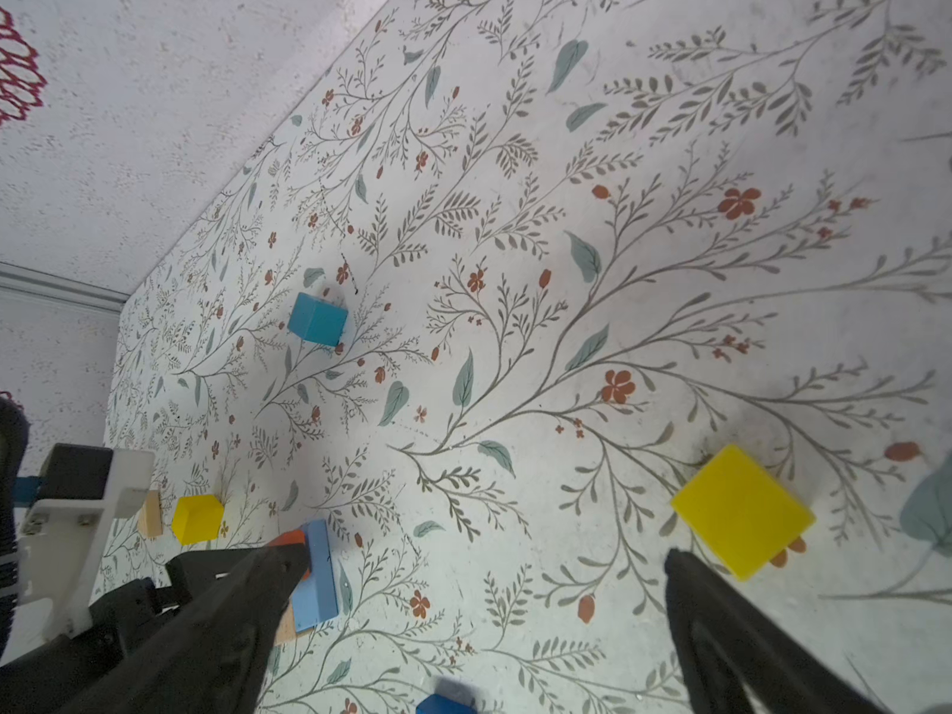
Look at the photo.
Input: Which side edge, right or left, could the yellow cube at x=738, y=509 reach with the shorter sideways trip?
Output: right
Input: If the picture were reflected across its vertical centre line, is the yellow cube at x=738, y=509 then to the right or left of the light blue block at x=318, y=318?
Output: left
Input: If a ripple spread out evenly in all directions from the camera, which object would it pass first, the light blue block at x=318, y=318 or the yellow cube at x=738, y=509?
Output: the yellow cube
